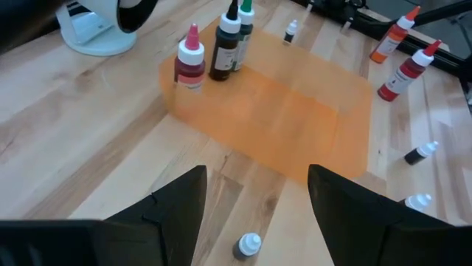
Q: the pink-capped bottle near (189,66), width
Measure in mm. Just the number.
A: 28
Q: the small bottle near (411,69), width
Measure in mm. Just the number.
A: 34
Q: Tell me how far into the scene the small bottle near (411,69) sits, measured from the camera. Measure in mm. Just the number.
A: 406
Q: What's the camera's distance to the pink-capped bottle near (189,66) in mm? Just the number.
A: 253
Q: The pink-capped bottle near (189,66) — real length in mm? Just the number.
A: 68
